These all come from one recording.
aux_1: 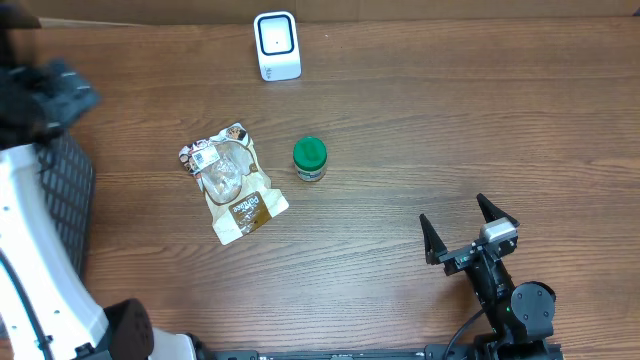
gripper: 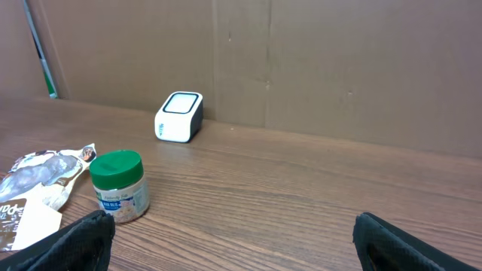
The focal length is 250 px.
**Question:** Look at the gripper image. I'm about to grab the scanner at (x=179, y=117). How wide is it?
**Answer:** roughly 11.7 centimetres

